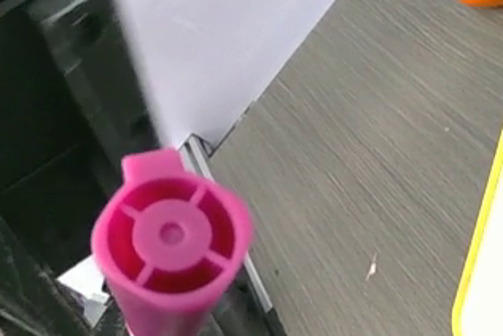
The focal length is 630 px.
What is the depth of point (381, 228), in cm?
51.0
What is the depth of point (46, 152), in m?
0.182
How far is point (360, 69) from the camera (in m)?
0.607
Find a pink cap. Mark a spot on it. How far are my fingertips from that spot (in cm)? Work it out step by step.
Where the fingertips would meet: pixel (162, 316), depth ≈ 14.9 cm
Pink cap: pixel (169, 241), depth ≈ 7.2 cm
Ahead = object depth − fingertip depth = 7.2 − 14.9 = -7.7 cm
Right of the fingertips ≈ 0.2 cm
Down from the fingertips ≈ -1.8 cm
Distance = √(ahead² + right² + down²) = √((-7.7)² + 0.2² + (-1.8)²) = 7.9 cm
